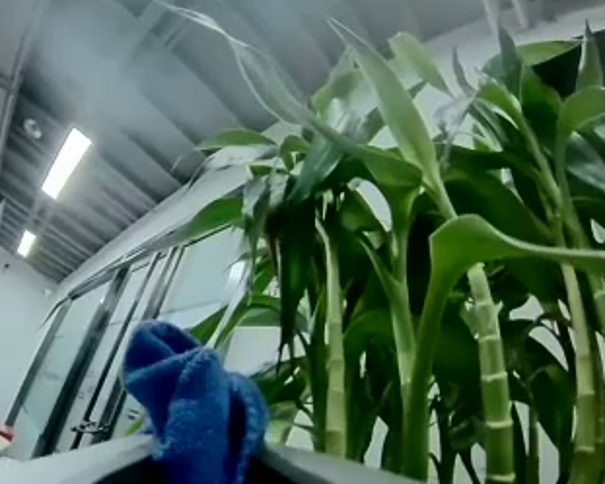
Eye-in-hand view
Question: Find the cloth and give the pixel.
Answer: (189, 440)

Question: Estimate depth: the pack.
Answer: Not visible.

